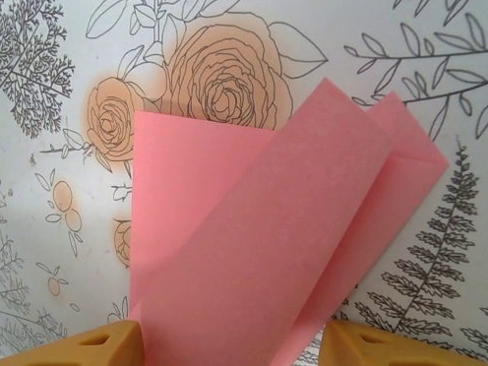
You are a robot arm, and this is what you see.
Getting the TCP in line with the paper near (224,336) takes 3 mm to the left and 3 mm up.
